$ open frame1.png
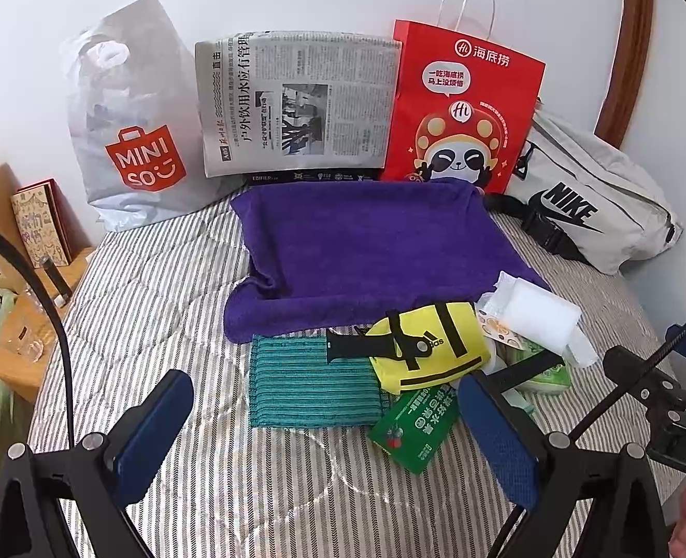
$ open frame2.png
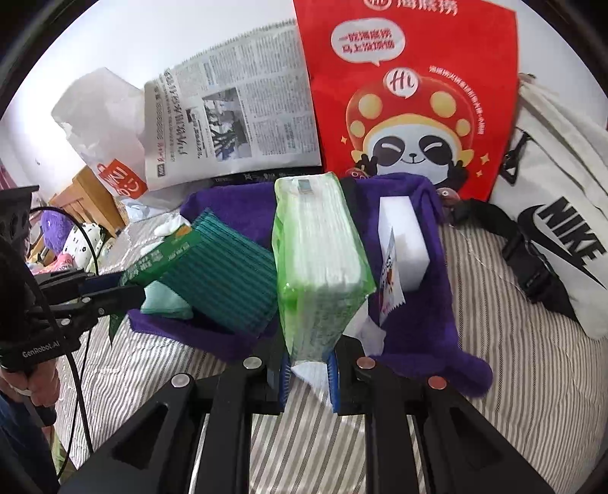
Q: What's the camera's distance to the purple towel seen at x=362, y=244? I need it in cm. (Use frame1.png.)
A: 40.0 cm
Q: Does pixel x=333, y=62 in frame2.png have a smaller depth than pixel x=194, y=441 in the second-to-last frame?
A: yes
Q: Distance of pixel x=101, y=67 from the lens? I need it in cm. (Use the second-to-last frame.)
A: 19.7 cm
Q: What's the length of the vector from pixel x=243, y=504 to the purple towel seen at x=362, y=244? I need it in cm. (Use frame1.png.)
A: 31.9 cm
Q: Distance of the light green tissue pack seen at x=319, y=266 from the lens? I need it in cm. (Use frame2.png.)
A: 5.5 cm
